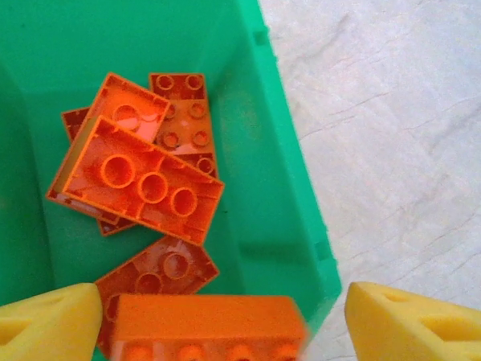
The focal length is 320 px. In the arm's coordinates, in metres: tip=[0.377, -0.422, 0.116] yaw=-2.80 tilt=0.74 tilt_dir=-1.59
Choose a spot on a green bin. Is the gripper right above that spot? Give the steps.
Green bin: pixel (277, 140)
Going straight down, the gripper lands at: (222, 299)
Gap right in the image ≈ 0.027 m
Gap up in the image ≈ 0.056 m
Image right, in the arm's axes = (cos(yaw), sin(yaw)) = (cos(-2.80), sin(-2.80)) = (-0.942, -0.335)
Image up, in the arm's axes = (-sin(yaw), cos(yaw)) = (0.335, -0.942)
Move = gap right · image right + gap up · image up = 0.027 · (-0.942, -0.335) + 0.056 · (0.335, -0.942) = (-0.007, -0.062) m
Target = tip + move = (0.377, -0.422) + (-0.007, -0.062) = (0.370, -0.484) m
Length of the move = √((-0.007)² + (-0.062)²) = 0.062 m
Lined up (within 0.02 m)? 0.062 ≥ 0.02, so no
